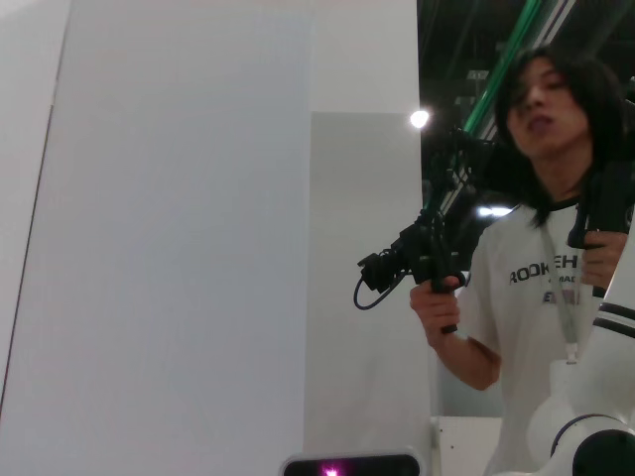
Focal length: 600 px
Q: Camera distance of the spot at (347, 18)?
A: Approx. 219 centimeters.
Q: Camera distance of the spot at (465, 25)?
A: Approx. 435 centimeters.
Q: Camera distance of the spot at (577, 87)?
A: Approx. 106 centimeters.
Q: Camera distance of the spot at (126, 407)?
A: Approx. 80 centimeters.
